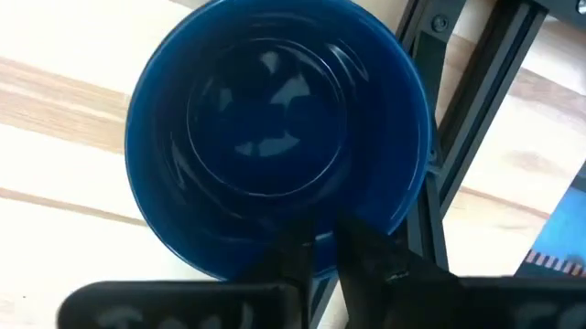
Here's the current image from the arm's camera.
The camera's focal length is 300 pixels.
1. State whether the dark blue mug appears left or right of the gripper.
left
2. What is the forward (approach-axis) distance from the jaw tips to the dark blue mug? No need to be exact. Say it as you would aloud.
six centimetres
